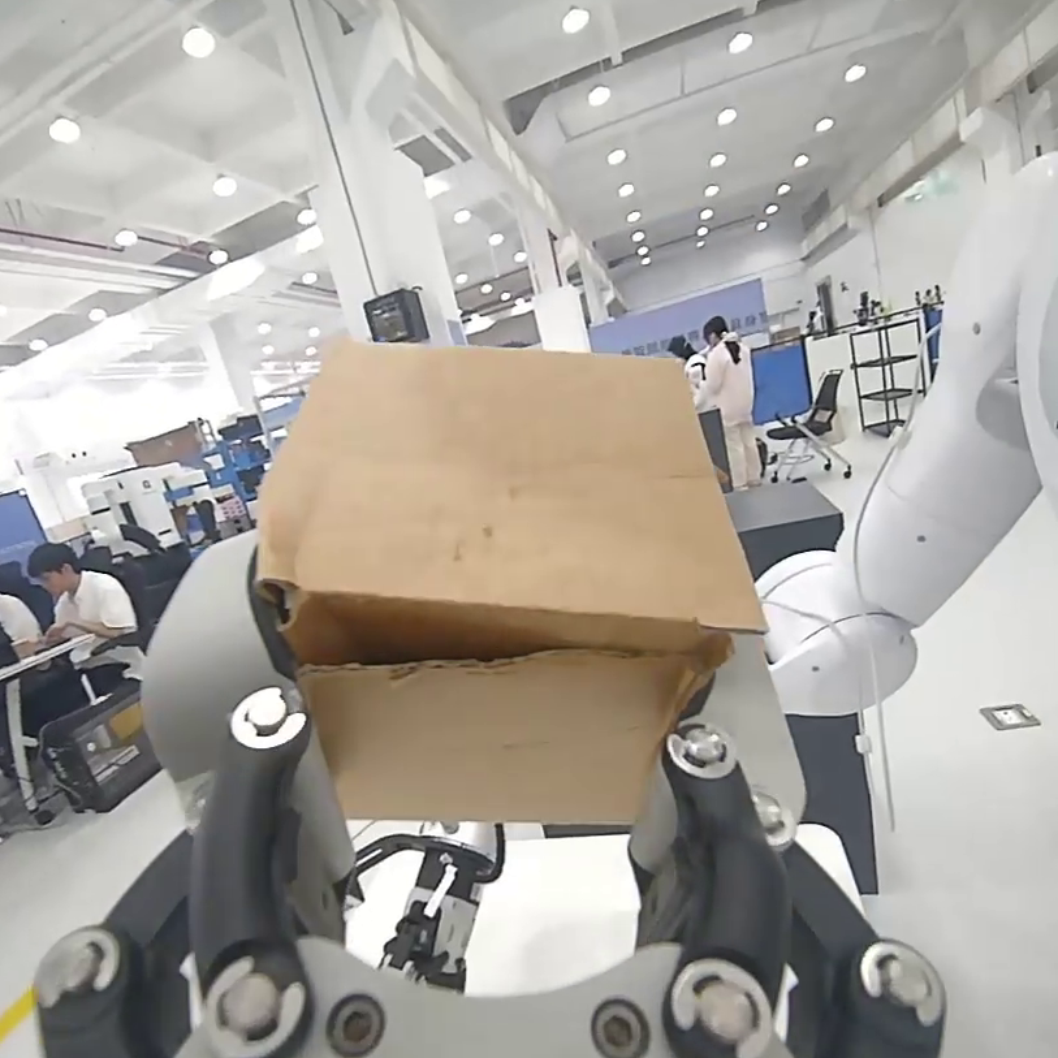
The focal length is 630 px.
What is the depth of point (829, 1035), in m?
0.070
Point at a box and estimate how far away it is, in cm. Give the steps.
Pixel: (504, 564)
Edges: (259, 577), (754, 591)
Size in pixels = √((754 - 259)² + (591 - 577)²) = 495 px
Actual size ≈ 7.9 cm
Distance = focal length × actual size / size in pixels = 630 × 7.9 / 495 = 10.1 cm
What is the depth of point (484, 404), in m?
0.129
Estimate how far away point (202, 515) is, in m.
4.887
